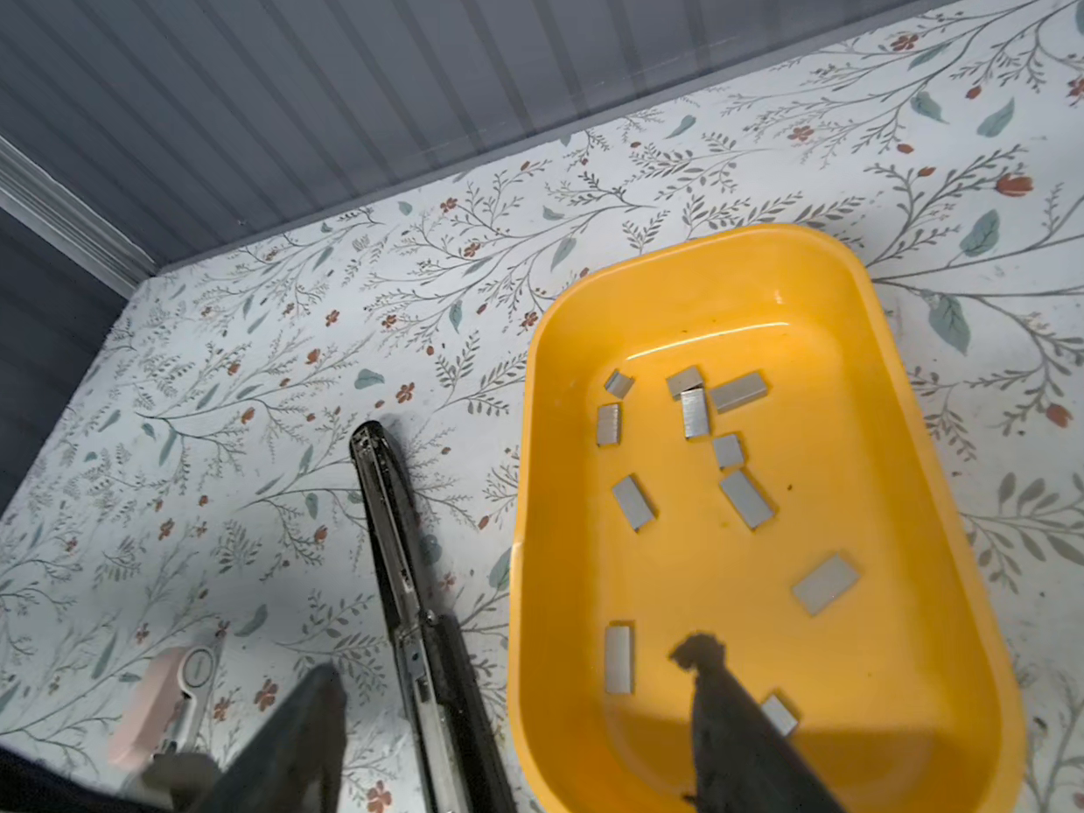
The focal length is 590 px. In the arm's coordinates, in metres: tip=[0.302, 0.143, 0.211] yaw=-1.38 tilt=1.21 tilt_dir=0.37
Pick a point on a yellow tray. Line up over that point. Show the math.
Yellow tray: at (896, 683)
Going straight down, the gripper lands at: (732, 811)
Gap right in the image ≈ 0.072 m
Gap up in the image ≈ 0.034 m
Image right, in the arm's axes = (cos(yaw), sin(yaw)) = (cos(-1.38), sin(-1.38)) = (0.190, -0.982)
Image up, in the arm's axes = (-sin(yaw), cos(yaw)) = (0.982, 0.190)
Move = gap right × image right + gap up × image up = 0.072 × (0.190, -0.982) + 0.034 × (0.982, 0.190) = (0.047, -0.064) m
New position = tip + move = (0.302, 0.143) + (0.047, -0.064) = (0.349, 0.079) m
Length of the move = √(0.047² + (-0.064)²) = 0.079 m
Lined up to begin with (within 0.02 m)? 0.079 ≥ 0.02, so no
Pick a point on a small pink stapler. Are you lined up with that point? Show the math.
Small pink stapler: at (173, 693)
Going straight down, the gripper lands at: (732, 811)
Gap right in the image ≈ -0.318 m
Gap up in the image ≈ 0.069 m
Image right, in the arm's axes = (cos(yaw), sin(yaw)) = (cos(-1.38), sin(-1.38)) = (0.190, -0.982)
Image up, in the arm's axes = (-sin(yaw), cos(yaw)) = (0.982, 0.190)
Move = gap right × image right + gap up × image up = -0.318 × (0.190, -0.982) + 0.069 × (0.982, 0.190) = (0.007, 0.325) m
New position = tip + move = (0.302, 0.143) + (0.007, 0.325) = (0.309, 0.468) m
Length of the move = √(0.007² + 0.325²) = 0.325 m
Lined up (within 0.02 m)? 0.325 ≥ 0.02, so no
